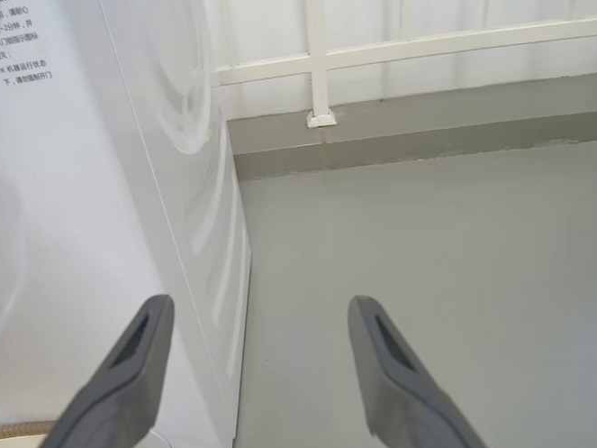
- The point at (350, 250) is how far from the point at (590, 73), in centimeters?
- 92.6 cm
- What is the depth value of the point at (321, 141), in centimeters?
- 113.3 cm
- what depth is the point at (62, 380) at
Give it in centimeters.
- 38.1 cm
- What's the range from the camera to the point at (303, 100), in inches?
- 50.6 in
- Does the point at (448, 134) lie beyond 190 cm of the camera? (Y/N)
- N
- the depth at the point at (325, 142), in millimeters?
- 1123 mm
